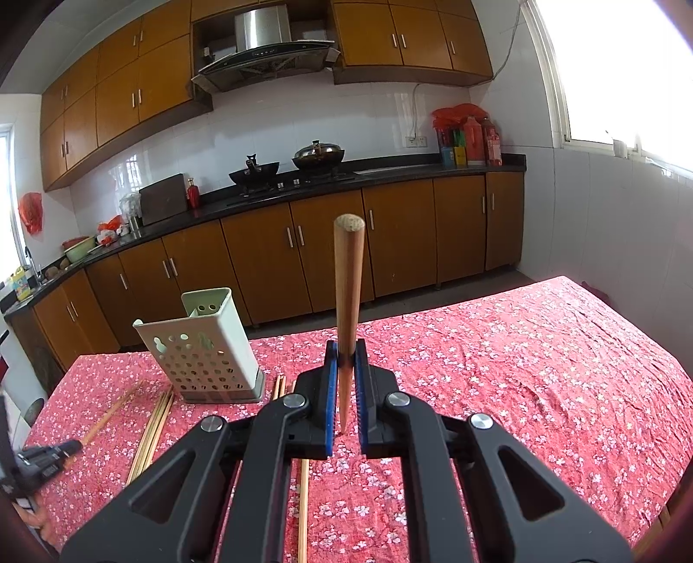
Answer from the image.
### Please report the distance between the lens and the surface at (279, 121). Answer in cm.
157.0 centimeters

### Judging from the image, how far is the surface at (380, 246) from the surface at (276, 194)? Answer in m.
0.632 meters

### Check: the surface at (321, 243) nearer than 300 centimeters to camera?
yep

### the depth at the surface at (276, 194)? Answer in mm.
1311 millimeters

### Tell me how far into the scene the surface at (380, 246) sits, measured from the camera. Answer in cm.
146.8 centimeters

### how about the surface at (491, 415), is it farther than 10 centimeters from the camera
yep

